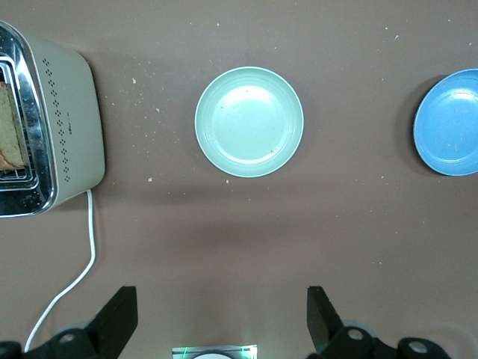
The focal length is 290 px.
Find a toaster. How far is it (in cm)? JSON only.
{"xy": [47, 78], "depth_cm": 37.8}
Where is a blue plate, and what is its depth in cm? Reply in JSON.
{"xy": [445, 129], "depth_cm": 55.4}
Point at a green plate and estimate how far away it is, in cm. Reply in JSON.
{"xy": [249, 115], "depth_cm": 54.2}
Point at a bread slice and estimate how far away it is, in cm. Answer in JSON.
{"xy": [12, 160], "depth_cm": 36.0}
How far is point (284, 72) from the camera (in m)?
0.532
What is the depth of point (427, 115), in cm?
54.6
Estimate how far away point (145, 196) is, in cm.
57.6
